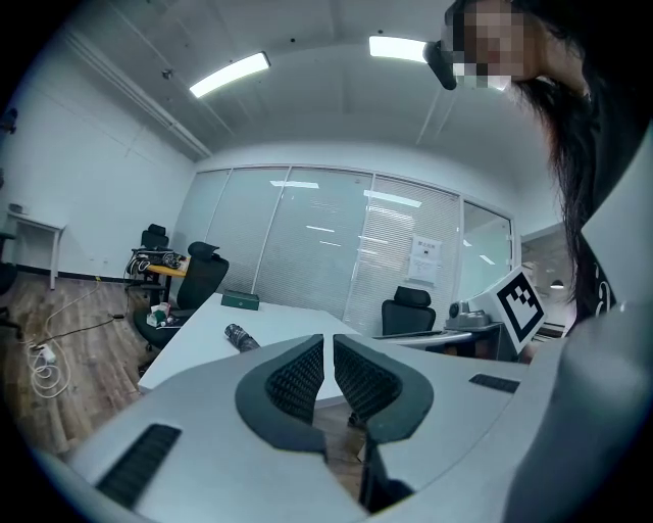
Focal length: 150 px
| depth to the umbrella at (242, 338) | 47.1 centimetres |
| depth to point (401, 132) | 162.8 centimetres |
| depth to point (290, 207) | 173.1 centimetres |
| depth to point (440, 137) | 152.9 centimetres |
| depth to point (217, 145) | 215.7 centimetres |
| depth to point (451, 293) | 131.9 centimetres |
